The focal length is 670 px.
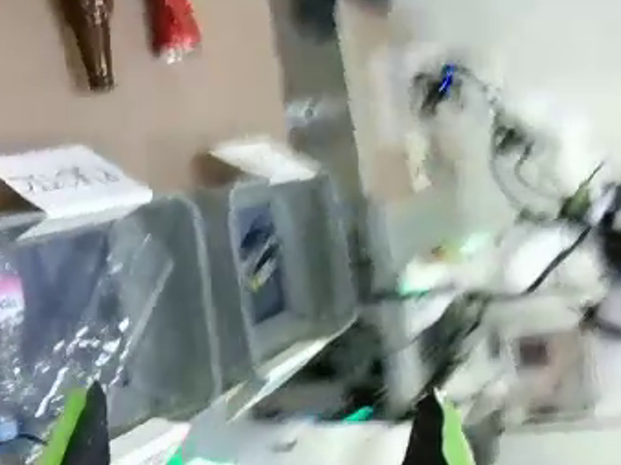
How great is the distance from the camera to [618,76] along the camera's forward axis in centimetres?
296.0

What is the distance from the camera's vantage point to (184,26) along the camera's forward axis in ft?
2.474

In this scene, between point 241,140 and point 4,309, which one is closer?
point 4,309

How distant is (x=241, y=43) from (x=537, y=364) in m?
2.167

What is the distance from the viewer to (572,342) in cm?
257.3

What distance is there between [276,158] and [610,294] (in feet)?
1.481

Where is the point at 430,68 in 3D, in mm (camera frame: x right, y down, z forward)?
(433, -573, 2285)

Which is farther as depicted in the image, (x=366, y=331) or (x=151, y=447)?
(x=366, y=331)

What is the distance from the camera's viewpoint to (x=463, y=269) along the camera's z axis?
1957mm

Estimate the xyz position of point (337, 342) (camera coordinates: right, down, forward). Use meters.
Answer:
(0.088, 0.344, 2.073)

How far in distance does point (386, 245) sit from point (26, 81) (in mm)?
1412

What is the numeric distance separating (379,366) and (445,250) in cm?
48.9

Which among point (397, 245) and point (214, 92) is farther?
point (397, 245)

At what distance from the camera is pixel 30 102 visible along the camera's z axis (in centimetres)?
58.6

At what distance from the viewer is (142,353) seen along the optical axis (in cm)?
67.2

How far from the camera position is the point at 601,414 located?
296.5 cm

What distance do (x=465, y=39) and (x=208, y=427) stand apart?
2.784m

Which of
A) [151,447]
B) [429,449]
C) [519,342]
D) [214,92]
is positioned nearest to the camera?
[429,449]

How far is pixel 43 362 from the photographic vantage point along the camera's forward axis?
55.5 centimetres

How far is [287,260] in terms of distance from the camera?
3.156ft

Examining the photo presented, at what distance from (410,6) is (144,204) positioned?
3.012 meters

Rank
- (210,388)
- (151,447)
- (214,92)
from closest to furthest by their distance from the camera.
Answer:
1. (151,447)
2. (210,388)
3. (214,92)

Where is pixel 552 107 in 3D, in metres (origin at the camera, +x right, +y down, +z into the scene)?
(1.203, -0.613, 3.119)
